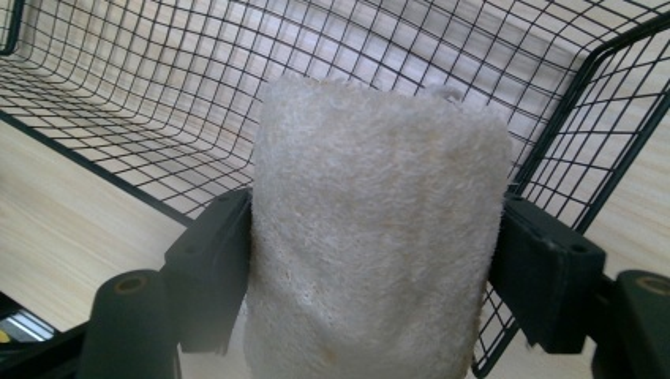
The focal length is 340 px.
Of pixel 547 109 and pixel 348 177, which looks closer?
pixel 348 177

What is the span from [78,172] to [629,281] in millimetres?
324

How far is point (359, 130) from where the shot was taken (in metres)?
0.063

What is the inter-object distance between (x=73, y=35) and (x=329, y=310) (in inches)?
11.50

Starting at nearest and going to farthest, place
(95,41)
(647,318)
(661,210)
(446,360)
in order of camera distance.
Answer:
(647,318), (446,360), (661,210), (95,41)

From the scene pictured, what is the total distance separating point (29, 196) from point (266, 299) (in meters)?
0.310

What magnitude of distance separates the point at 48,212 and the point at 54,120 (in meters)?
0.075

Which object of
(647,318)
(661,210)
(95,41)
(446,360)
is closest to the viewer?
(647,318)

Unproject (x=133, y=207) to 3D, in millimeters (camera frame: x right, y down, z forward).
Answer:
(-149, 14, 253)

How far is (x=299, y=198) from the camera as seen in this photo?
0.228ft

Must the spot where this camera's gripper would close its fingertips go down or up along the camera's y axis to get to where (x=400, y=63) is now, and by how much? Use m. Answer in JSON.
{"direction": "up", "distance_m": 0.076}

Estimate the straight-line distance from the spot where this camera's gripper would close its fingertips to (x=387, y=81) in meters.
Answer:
0.108

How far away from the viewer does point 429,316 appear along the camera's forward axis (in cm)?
7.3

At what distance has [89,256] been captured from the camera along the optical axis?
0.891ft

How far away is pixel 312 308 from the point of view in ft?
0.241

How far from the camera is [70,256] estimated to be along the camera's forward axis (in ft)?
0.909

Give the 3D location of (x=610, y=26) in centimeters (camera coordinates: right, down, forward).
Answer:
(13.2, -7.8, 16.3)

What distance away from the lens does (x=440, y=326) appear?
7.5cm

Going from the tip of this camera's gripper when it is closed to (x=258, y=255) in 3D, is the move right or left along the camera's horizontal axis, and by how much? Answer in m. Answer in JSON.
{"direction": "left", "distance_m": 0.027}

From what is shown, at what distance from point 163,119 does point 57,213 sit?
131mm

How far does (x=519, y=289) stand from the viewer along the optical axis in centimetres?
7.9

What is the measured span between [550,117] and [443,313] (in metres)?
0.147

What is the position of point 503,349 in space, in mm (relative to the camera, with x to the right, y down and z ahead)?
(61, 58, 123)

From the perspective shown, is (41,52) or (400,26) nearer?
(400,26)

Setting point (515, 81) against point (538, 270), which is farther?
point (515, 81)

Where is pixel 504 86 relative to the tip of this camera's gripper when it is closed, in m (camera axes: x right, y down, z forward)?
(0.080, -0.060, 0.066)

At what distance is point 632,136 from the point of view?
0.108 m
